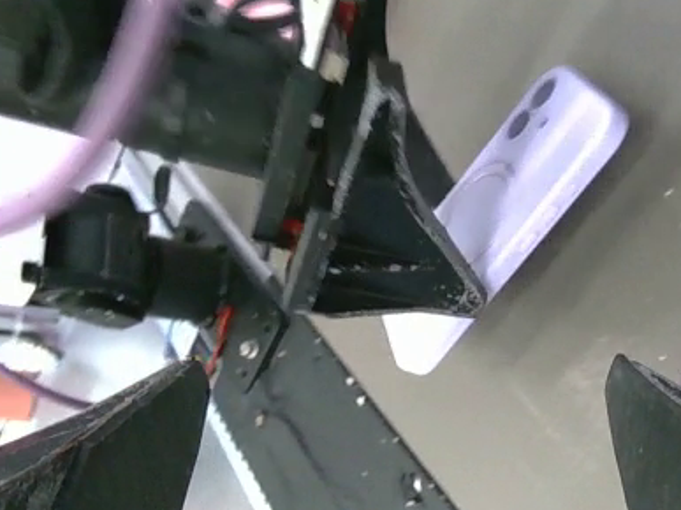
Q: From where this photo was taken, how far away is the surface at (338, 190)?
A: 233 millimetres
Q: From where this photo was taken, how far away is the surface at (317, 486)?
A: 433 millimetres
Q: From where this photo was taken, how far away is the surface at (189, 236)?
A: 622 millimetres
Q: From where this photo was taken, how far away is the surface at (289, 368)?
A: 482 millimetres
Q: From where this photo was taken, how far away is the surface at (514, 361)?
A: 338 millimetres
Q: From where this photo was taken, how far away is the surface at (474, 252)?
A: 299 millimetres
